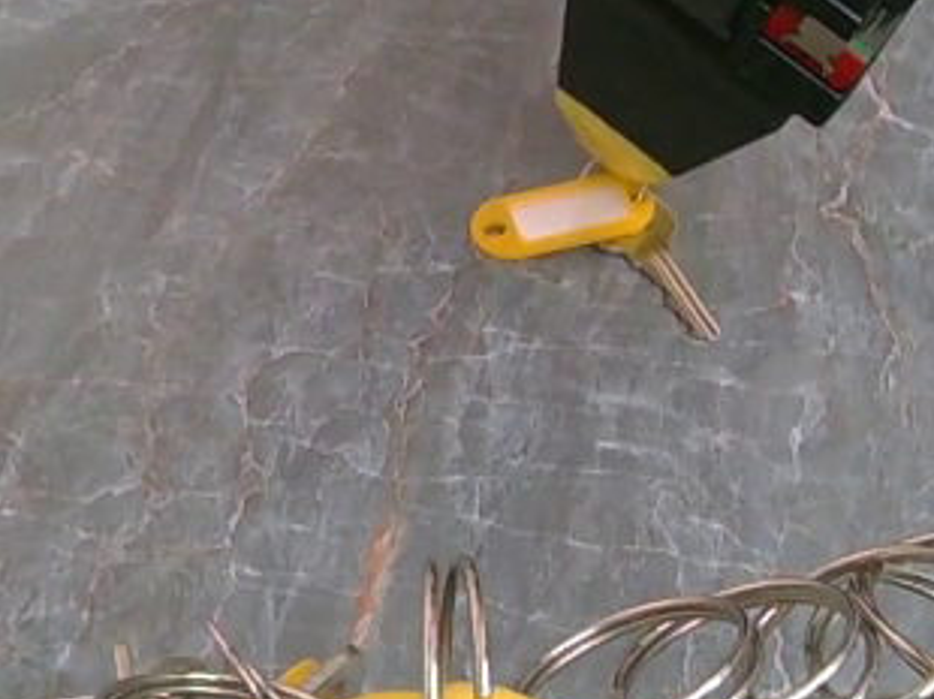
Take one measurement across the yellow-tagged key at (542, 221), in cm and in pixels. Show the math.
Real span ≈ 4.6 cm
Endpoints: (473, 239), (648, 195)
Span in pixels = √((648 - 473)² + (239 - 195)²) = 180 px
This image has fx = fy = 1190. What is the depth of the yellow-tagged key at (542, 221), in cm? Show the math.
Distance from the camera = focal length × real span / span in pixels = 1190 × 4.6 / 180 = 30.4 cm
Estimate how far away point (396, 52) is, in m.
0.358
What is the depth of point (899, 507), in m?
0.265
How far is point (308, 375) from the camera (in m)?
0.282
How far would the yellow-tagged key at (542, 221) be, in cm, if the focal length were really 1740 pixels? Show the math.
Distance from the camera = focal length × real span / span in pixels = 1740 × 4.6 / 180 = 44.5 cm
